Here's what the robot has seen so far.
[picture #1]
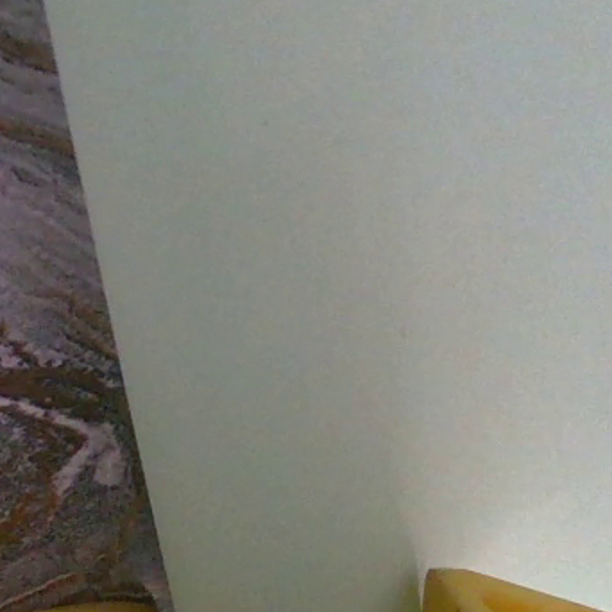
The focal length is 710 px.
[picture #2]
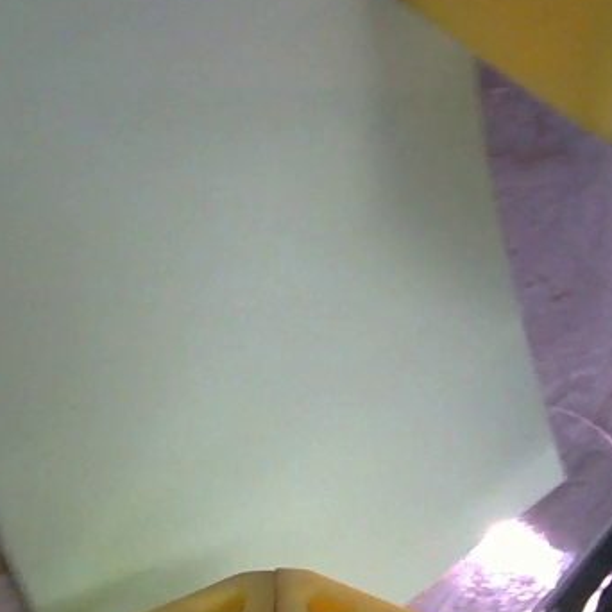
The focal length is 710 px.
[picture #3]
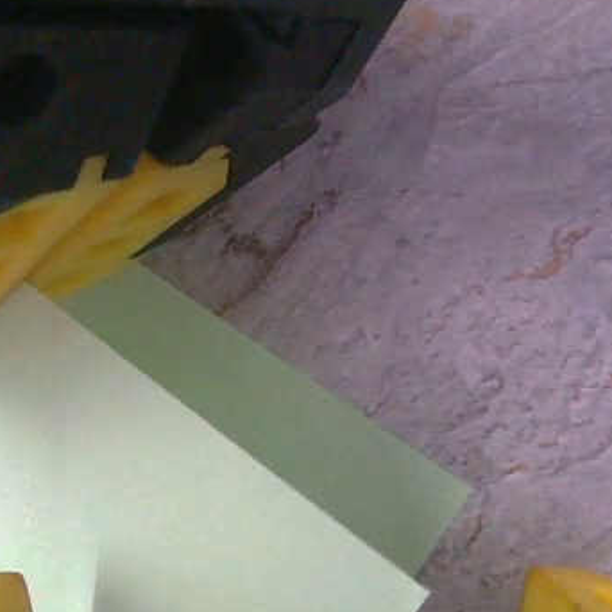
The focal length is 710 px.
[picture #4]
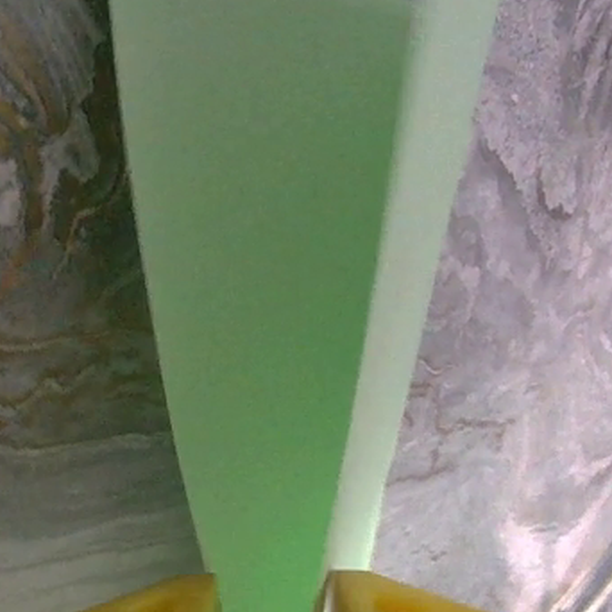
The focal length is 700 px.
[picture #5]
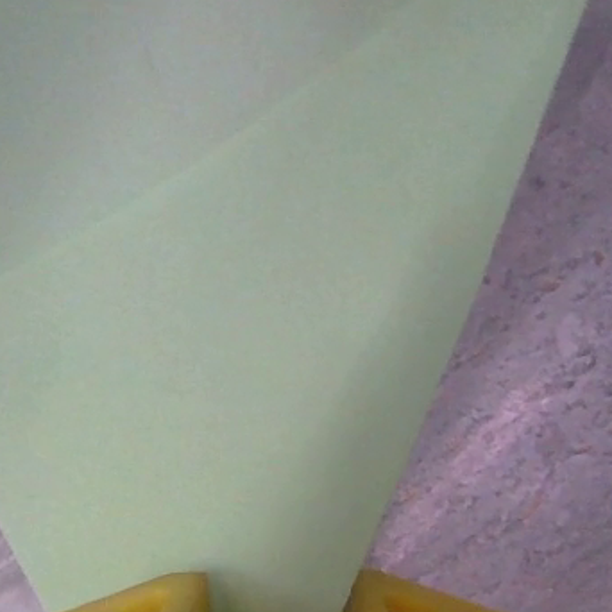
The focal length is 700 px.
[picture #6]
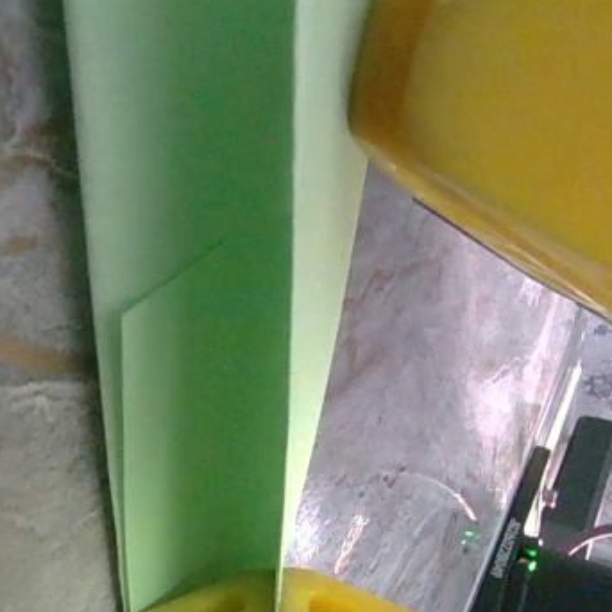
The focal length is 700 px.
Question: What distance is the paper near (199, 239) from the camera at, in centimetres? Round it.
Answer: Estimated at 6 centimeters.

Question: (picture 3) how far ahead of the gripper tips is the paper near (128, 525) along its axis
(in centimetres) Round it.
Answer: About 1 centimeter.

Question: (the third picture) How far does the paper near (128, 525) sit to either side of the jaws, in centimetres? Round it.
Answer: 2 centimeters left.

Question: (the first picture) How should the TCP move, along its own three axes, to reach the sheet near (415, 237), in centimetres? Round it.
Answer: 2 centimeters right, 5 centimeters up and 1 centimeter forward from the fingertips.

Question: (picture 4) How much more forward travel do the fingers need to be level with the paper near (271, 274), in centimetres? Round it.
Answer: I'd say 3 centimeters.

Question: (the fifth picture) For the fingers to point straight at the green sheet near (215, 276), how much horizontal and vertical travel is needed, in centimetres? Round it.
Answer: 1 centimeter left and 4 centimeters up should do it.

